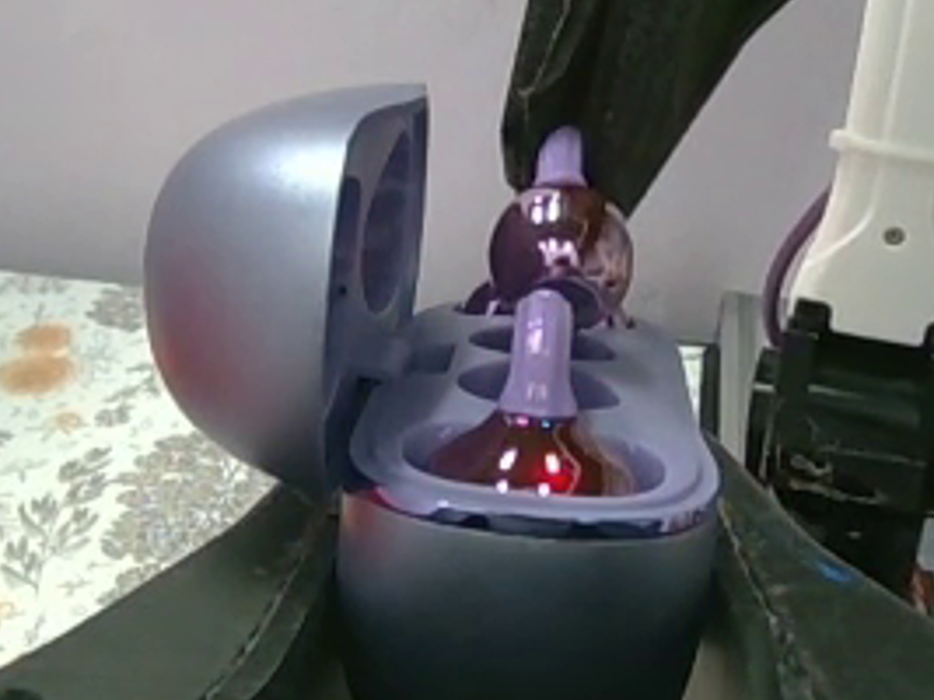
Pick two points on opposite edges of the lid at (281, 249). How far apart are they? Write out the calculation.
Real size ≈ 2.6 cm
Opposite edges: (264, 470), (294, 100)
Apparent size = √((294 - 264)² + (470 - 100)²) = 371 px
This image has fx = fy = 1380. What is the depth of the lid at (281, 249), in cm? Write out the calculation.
Depth = focal length × real size / apparent size = 1380 × 2.6 / 371 = 9.7 cm
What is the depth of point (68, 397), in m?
0.698
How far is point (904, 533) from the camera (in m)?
0.507
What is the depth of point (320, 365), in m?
0.089
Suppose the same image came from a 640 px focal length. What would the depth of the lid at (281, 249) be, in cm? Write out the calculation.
Depth = focal length × real size / apparent size = 640 × 2.6 / 371 = 4.5 cm
